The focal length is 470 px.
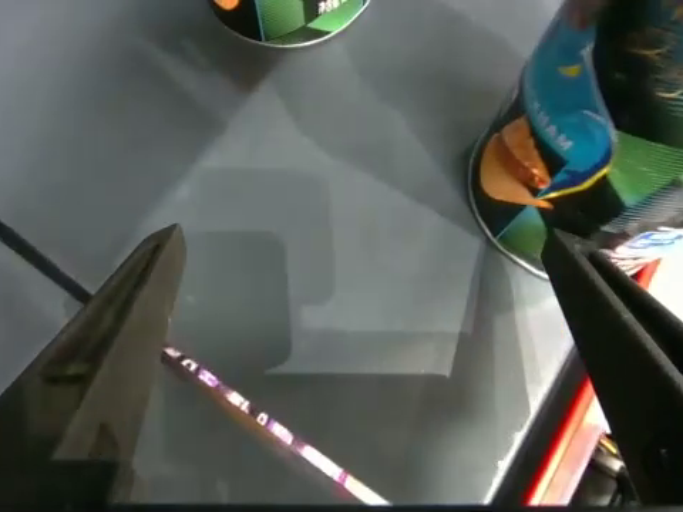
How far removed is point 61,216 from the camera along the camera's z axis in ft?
0.535

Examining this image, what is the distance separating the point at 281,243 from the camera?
159mm

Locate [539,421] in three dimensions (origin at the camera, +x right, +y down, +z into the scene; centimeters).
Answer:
(5.9, 5.0, 14.1)

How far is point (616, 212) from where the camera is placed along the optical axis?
0.367 feet

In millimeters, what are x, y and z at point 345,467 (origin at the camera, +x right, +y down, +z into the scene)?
(1, 62, 136)

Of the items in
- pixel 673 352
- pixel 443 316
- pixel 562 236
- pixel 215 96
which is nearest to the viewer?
pixel 673 352

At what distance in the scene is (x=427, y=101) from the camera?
0.579ft

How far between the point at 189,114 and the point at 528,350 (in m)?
0.145

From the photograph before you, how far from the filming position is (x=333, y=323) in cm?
15.0

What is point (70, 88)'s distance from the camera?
180 millimetres

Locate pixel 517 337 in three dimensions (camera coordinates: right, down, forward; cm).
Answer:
(5.5, 2.6, 14.8)

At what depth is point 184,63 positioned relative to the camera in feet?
0.604

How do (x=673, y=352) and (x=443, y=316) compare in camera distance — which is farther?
(x=443, y=316)

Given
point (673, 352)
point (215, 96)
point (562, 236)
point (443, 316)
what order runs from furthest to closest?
point (215, 96) → point (443, 316) → point (562, 236) → point (673, 352)

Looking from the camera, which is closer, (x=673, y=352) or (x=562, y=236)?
(x=673, y=352)

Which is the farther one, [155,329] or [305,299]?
[305,299]

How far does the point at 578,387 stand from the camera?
0.142 metres

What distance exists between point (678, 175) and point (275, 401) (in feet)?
0.382

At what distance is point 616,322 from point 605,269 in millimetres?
16

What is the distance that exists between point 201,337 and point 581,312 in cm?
10.9

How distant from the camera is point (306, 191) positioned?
165 millimetres

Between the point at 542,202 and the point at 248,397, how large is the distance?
0.336ft

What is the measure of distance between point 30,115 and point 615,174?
0.196 metres
